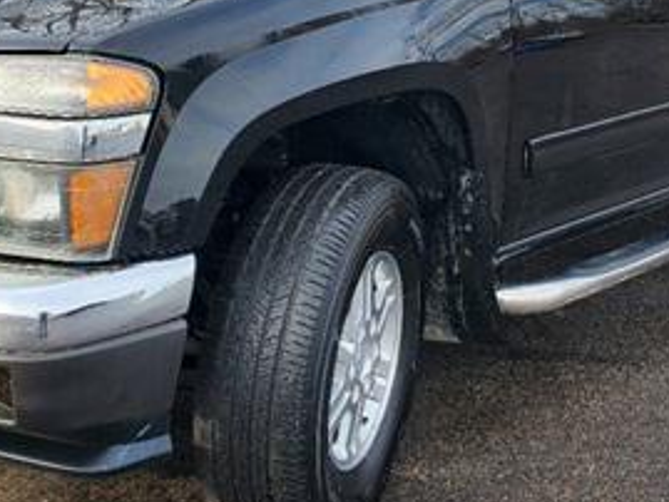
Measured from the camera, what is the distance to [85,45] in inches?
88.8

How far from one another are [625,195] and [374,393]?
3.96 ft

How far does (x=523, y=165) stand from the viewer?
325cm

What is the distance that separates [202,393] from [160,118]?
1.96 feet

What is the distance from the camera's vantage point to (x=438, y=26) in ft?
9.45

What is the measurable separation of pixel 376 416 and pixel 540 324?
145cm

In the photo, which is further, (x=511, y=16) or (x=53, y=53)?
(x=511, y=16)

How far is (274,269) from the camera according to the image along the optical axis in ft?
8.48

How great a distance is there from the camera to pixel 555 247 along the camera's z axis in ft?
11.7

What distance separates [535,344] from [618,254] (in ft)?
1.92

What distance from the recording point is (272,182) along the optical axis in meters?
2.76

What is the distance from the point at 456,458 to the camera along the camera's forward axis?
11.0 feet

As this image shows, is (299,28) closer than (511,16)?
Yes

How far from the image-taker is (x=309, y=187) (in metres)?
2.71

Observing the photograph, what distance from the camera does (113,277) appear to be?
229 cm

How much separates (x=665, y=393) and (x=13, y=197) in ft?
7.31

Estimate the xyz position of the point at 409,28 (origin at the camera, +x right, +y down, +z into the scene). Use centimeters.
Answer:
(17, -51, 280)

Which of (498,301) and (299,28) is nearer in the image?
(299,28)

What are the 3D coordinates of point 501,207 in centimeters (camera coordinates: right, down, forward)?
(43, -11, 322)

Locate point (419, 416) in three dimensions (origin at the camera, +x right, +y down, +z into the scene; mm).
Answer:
(239, 462, 3596)

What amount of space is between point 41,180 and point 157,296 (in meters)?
0.30
